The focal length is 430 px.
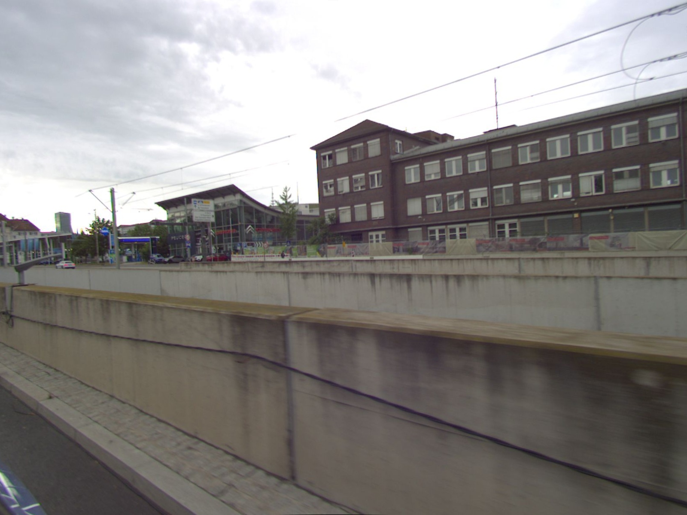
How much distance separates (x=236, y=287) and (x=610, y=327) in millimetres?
13803

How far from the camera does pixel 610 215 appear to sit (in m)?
38.8

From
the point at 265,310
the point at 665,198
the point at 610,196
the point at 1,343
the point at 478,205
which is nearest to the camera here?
the point at 1,343

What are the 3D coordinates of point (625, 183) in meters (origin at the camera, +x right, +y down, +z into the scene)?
(24.79, -6.29, 38.06)

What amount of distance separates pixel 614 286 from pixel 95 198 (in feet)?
125

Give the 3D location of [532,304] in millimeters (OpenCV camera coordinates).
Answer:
(4638, 1109, 10624)

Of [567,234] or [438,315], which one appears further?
[567,234]

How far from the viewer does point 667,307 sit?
29.3 ft

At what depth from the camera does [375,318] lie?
1375 cm

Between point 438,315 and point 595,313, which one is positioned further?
point 438,315

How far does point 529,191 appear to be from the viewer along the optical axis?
142ft

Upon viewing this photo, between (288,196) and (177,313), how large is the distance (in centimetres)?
5301

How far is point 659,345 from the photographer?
9051 mm

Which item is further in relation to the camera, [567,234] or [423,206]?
[423,206]

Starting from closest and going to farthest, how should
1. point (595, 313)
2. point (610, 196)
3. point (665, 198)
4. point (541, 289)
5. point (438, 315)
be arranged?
1. point (595, 313)
2. point (541, 289)
3. point (438, 315)
4. point (665, 198)
5. point (610, 196)

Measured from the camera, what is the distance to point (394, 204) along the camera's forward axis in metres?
53.2

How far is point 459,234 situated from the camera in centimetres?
4824

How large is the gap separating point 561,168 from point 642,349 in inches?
1437

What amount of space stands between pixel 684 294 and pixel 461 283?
15.6 feet

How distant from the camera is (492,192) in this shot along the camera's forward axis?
45.5 meters

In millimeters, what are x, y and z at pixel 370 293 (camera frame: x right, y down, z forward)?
(857, 1122, 13807)

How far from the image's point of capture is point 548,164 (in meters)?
41.9

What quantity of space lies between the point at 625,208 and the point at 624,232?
413 centimetres
